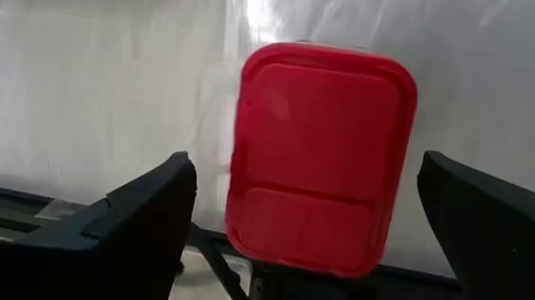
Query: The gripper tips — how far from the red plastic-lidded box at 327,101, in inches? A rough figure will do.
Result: The Euclidean distance from the gripper fingertips to the red plastic-lidded box at 327,101 is 1in.
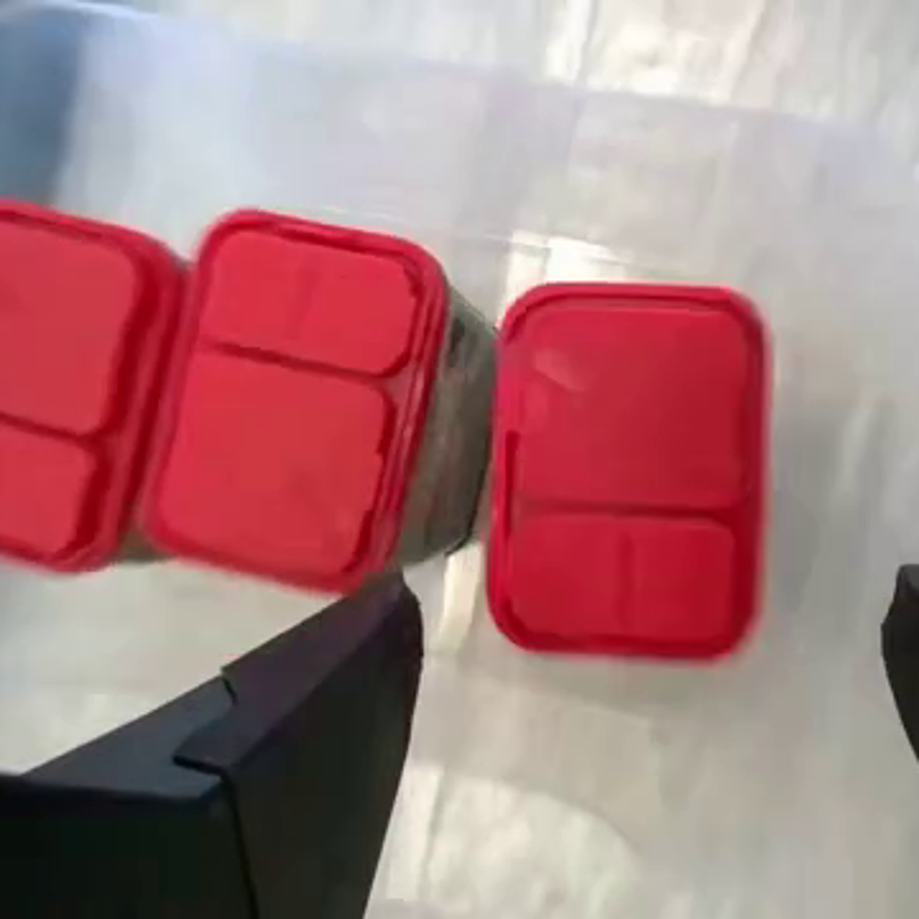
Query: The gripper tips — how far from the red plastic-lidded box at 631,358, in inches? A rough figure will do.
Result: The Euclidean distance from the gripper fingertips to the red plastic-lidded box at 631,358 is 2in.
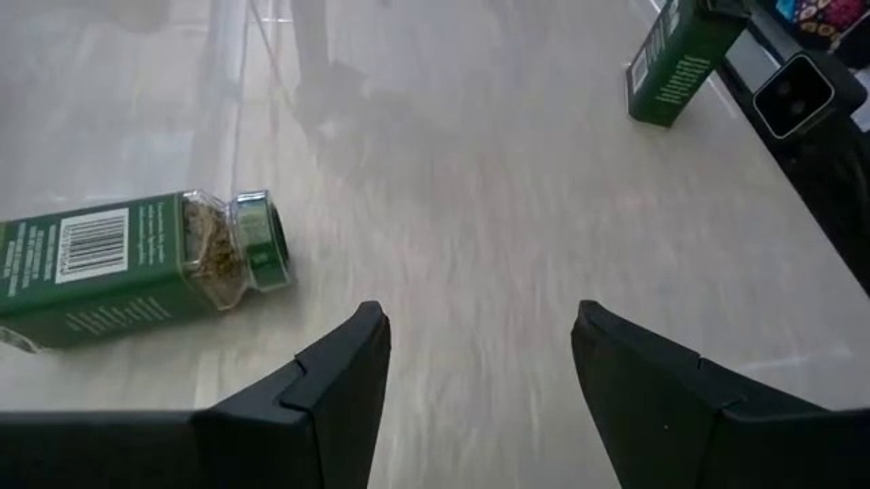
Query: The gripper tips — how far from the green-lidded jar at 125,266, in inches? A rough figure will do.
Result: The Euclidean distance from the gripper fingertips to the green-lidded jar at 125,266 is 5in.
